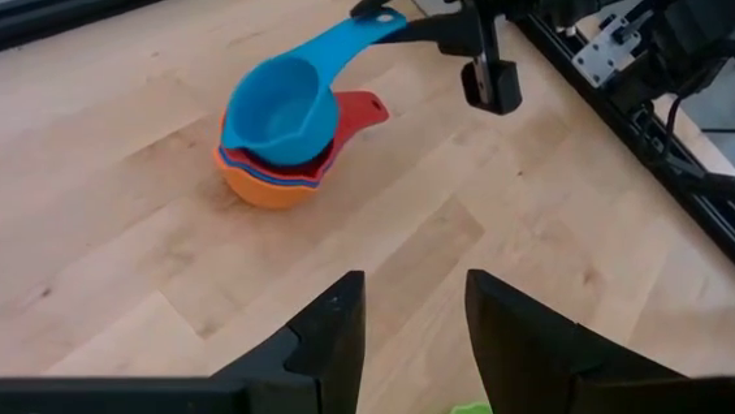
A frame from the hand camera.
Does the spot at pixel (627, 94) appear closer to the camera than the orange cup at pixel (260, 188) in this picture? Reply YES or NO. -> NO
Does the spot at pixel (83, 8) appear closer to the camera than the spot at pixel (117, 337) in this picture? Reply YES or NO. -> NO
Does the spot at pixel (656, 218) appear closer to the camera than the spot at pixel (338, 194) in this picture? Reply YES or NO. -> NO
